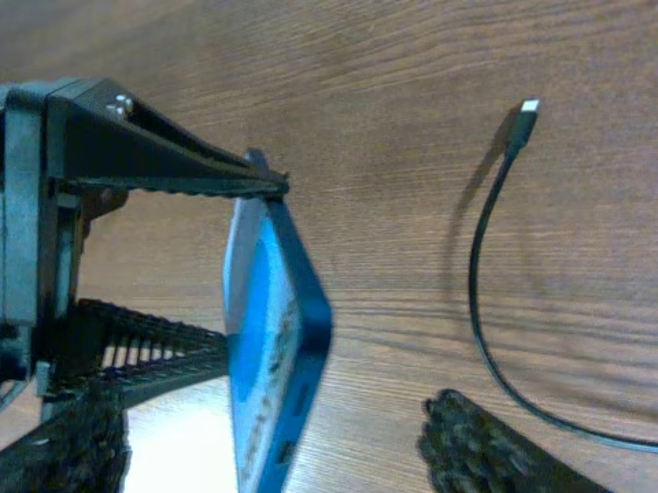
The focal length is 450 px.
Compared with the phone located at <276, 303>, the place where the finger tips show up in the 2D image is lower.
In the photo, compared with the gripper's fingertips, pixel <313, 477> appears lower.
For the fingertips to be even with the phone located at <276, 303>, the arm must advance 3.3 cm.
